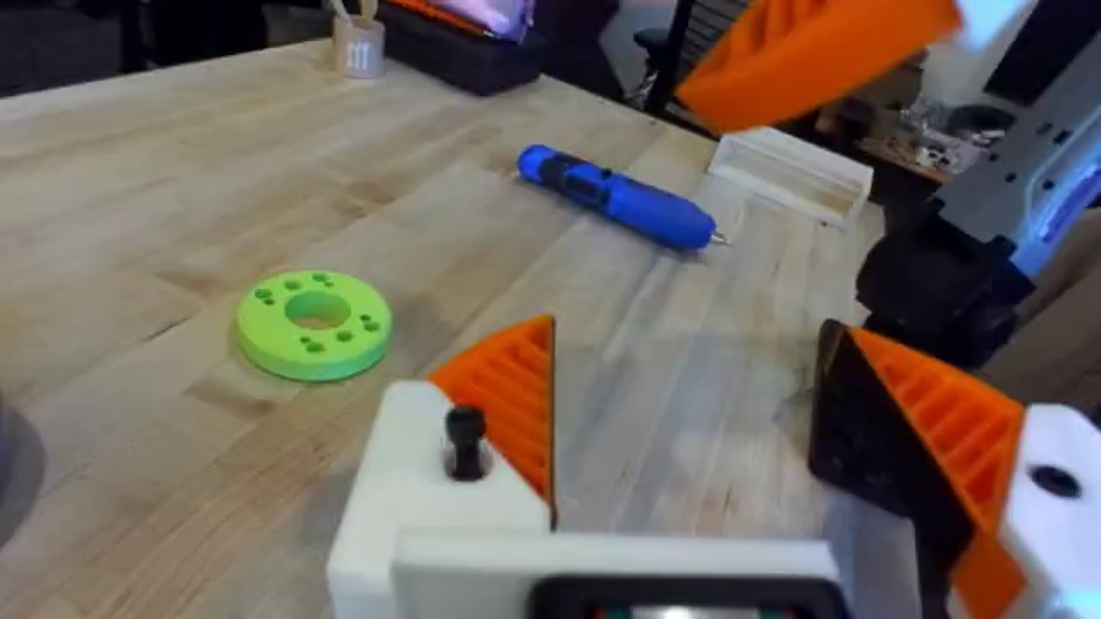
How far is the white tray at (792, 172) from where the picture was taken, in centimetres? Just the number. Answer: 78.2
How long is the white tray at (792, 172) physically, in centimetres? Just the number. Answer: 18.6
